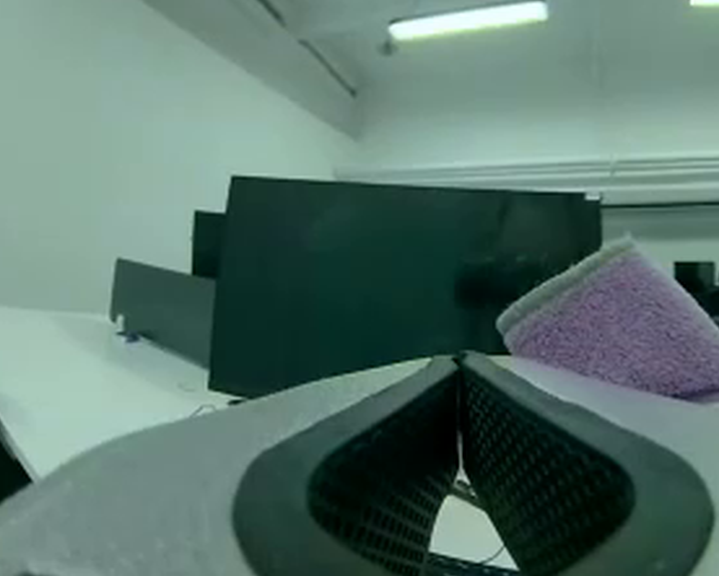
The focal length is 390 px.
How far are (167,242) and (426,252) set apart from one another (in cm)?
240.2

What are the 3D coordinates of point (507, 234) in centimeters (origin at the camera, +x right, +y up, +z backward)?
(21.7, 7.2, -55.1)

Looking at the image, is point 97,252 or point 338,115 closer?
point 97,252

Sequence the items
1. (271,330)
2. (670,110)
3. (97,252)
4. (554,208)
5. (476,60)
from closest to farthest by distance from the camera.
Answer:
1. (554,208)
2. (271,330)
3. (97,252)
4. (670,110)
5. (476,60)

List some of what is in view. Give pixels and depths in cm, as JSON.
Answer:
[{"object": "cloth", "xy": [629, 328], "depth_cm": 10.3}]

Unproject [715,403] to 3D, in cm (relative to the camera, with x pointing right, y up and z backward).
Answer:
(9.2, -3.9, -8.4)

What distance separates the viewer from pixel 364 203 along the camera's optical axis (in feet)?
1.979

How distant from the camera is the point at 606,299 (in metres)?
0.108

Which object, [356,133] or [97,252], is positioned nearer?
[97,252]

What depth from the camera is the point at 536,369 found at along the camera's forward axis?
108 millimetres

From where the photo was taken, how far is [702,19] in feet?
6.290

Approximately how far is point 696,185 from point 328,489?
3697mm

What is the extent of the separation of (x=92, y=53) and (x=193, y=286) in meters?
1.806

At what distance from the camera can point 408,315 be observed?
0.596 metres

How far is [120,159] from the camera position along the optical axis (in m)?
2.188

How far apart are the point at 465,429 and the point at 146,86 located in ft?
9.323

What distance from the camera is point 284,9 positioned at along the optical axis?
10.126ft

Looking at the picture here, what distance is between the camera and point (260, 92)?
3.097 meters
